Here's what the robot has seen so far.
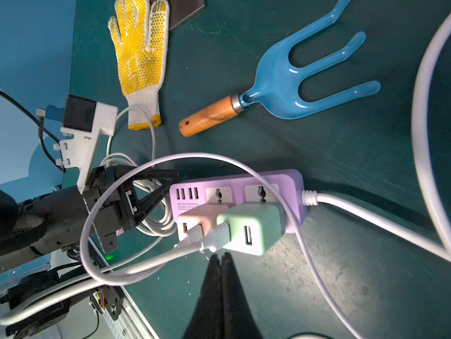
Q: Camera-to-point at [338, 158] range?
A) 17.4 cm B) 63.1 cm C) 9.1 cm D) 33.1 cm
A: A
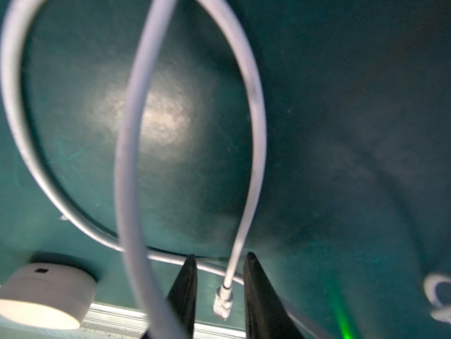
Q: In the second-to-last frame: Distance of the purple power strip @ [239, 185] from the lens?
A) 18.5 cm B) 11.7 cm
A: A
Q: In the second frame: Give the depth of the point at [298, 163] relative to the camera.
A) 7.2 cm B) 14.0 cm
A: A
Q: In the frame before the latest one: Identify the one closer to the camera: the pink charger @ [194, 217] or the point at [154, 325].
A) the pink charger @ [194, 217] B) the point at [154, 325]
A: A
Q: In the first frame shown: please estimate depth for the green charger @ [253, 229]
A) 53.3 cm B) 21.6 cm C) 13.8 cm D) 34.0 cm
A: C
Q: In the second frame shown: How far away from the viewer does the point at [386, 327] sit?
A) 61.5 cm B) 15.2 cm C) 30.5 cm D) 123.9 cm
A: B
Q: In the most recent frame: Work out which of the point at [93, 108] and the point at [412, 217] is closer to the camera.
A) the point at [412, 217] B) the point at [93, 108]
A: B
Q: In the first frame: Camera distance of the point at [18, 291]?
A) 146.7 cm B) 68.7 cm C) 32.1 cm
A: C
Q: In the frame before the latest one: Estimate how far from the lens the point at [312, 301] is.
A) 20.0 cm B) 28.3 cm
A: A
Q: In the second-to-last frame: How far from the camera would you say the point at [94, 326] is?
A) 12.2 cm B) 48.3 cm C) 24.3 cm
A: B
